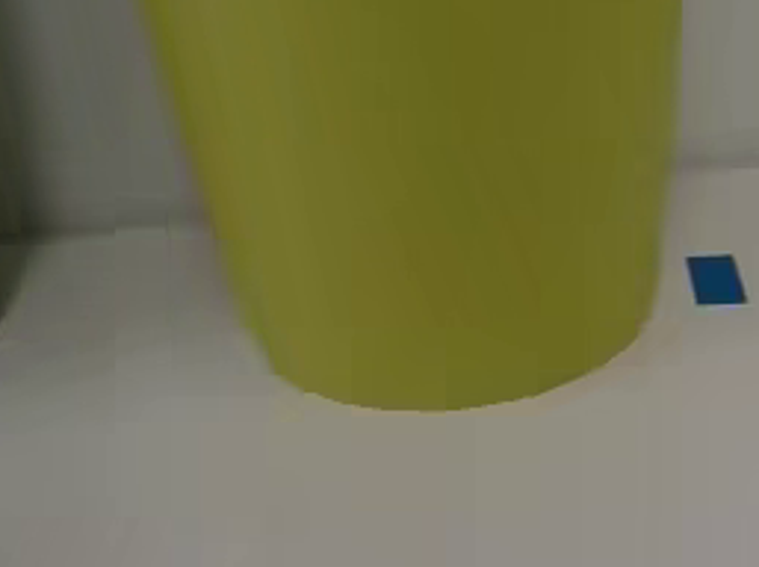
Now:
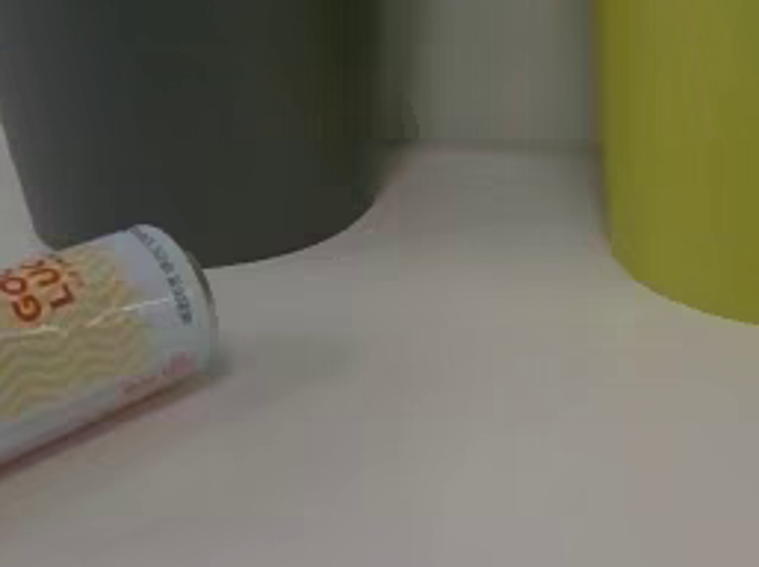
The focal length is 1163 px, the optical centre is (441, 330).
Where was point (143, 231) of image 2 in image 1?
out of view
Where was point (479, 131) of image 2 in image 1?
[116, 210]
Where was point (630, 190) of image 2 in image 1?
[249, 283]
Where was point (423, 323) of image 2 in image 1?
[40, 477]
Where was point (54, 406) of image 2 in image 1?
out of view
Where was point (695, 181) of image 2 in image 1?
[306, 273]
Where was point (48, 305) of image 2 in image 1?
out of view
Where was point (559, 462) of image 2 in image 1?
out of view
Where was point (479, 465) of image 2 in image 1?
out of view
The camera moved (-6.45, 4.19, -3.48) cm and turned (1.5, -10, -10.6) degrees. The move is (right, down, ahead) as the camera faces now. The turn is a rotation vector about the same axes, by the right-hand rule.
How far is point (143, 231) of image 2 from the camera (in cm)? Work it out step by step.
Same point in image 1: out of view, so can't triangulate
Estimated depth ≈ 36.9 cm
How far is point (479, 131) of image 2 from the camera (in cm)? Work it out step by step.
Same point in image 1: (116, 210)
Lens distortion: small
With the camera's turn undone = (116, 210) rotated by (-1.5, 10, 10.6) degrees = (350, 206)
Shift in x = 350 - 479 = -129 px
Pixels from centre = 350 - 441 = -91 px
Depth = (focal length · move right - pixels from centre · move ahead) / shift = (1163 · (-6.45) - (-91) · (-3.48)) / (-129) = (-7501.35 - 316.68) / (-129) = -7818.03 / (-129) = 60.6 cm
